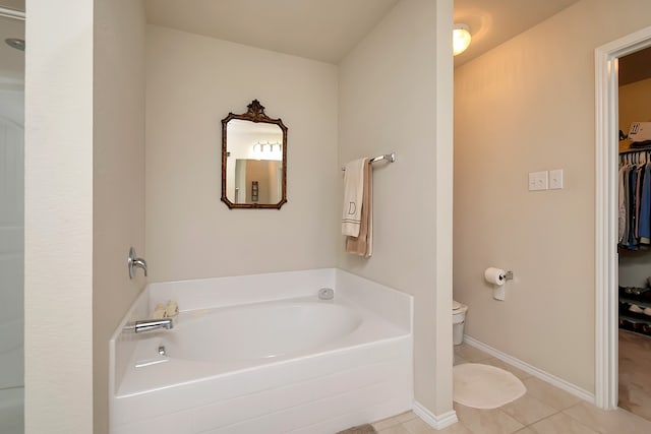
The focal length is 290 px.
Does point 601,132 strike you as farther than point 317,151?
No

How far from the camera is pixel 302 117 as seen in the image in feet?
7.81

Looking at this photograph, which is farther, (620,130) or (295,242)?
(620,130)

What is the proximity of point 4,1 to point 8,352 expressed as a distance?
1611mm

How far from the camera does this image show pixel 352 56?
2.27 meters

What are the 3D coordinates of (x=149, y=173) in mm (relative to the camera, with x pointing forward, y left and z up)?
(1923, 1170, 290)

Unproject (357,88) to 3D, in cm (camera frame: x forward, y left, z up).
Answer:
(221, -24, 98)

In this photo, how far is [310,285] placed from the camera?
95.2 inches

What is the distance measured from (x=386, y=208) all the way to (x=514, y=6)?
1.47m

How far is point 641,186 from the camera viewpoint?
243 centimetres

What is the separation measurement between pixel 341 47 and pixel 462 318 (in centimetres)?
234

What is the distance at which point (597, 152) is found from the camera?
5.38ft

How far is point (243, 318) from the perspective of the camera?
204 cm

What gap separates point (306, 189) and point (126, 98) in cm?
135

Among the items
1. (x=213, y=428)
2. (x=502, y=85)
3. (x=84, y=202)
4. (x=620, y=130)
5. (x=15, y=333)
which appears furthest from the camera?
(x=620, y=130)

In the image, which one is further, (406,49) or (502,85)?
(502,85)

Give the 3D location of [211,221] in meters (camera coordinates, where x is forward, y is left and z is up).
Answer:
(2.10, 0.83, -0.03)

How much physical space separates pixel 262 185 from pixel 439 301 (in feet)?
4.81

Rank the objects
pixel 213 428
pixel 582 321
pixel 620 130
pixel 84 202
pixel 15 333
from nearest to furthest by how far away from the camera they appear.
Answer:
pixel 84 202 → pixel 213 428 → pixel 15 333 → pixel 582 321 → pixel 620 130

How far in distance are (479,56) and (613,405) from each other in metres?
2.51

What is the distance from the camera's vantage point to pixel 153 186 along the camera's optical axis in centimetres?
193

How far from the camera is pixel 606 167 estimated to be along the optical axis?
1606 millimetres

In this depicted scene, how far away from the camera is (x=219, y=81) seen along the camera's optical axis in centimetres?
211
